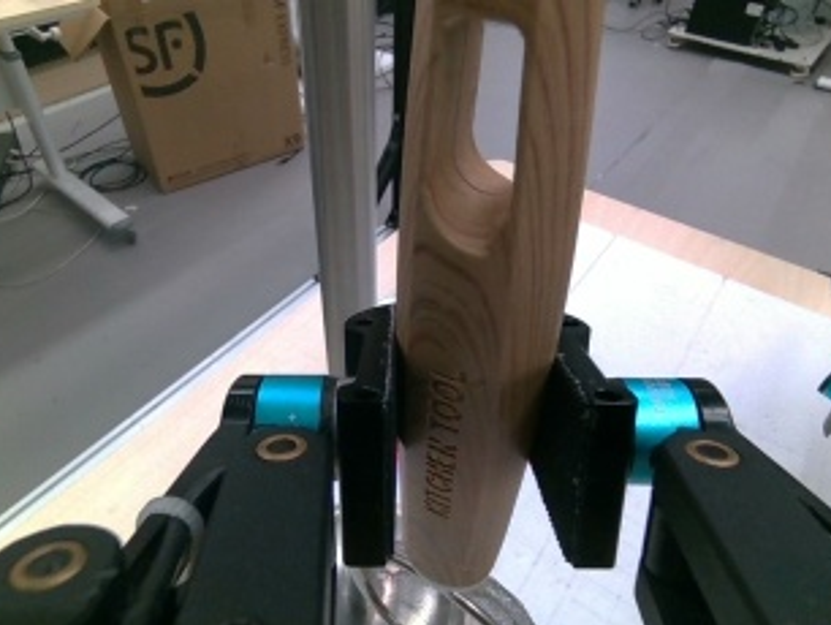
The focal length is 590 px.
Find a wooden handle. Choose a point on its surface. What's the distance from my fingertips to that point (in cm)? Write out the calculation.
Where the fingertips would meet: at (455, 365), depth: about 11.4 cm
Wooden handle: at (487, 226), depth: about 8.0 cm
Ahead = object depth - fingertip depth = 8.0 - 11.4 = -3.4 cm
Right of the fingertips: about 0.2 cm
Down from the fingertips: about -2.1 cm
Straight-line distance = sqrt(ahead^2 + right^2 + down^2) = sqrt((-3.4)^2 + 0.2^2 + (-2.1)^2) = 4.0 cm
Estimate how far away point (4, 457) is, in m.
1.194
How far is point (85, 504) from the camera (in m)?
0.441
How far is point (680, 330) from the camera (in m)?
0.573
